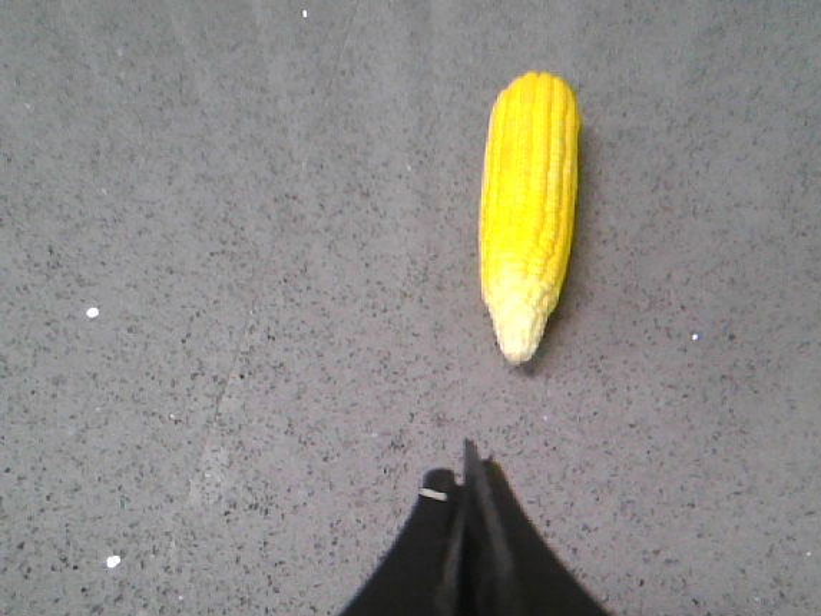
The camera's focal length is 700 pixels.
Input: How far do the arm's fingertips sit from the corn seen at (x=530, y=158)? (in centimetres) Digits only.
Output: 26.8
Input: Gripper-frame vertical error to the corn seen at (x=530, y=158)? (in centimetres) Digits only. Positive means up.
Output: 2.6
